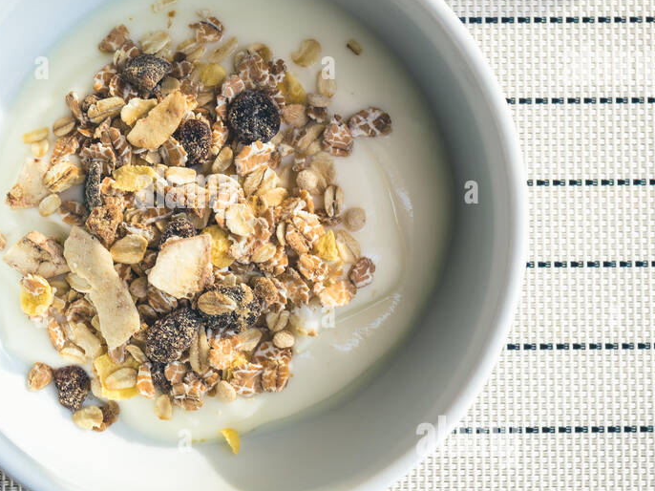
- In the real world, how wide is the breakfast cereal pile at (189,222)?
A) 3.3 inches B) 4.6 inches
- A) 3.3 inches
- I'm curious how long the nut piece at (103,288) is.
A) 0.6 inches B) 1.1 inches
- B) 1.1 inches
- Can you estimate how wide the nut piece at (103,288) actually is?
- 0.3 inches.
